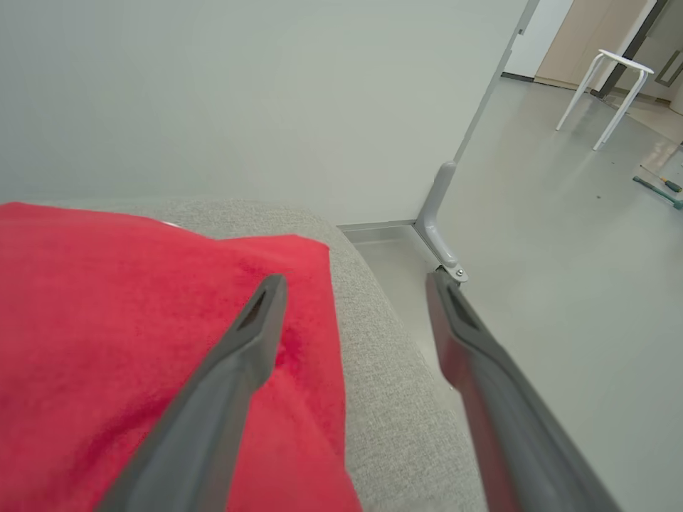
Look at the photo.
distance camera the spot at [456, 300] approximately 0.094 meters
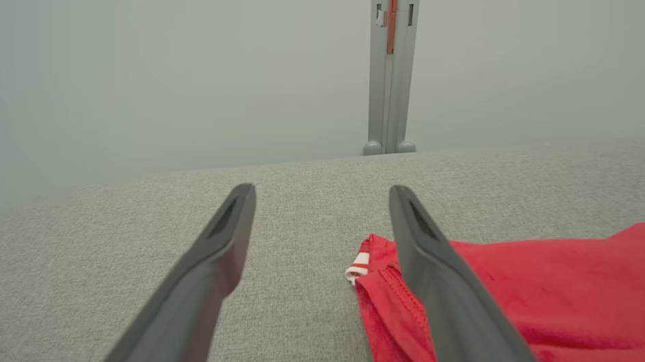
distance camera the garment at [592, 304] approximately 0.154 meters
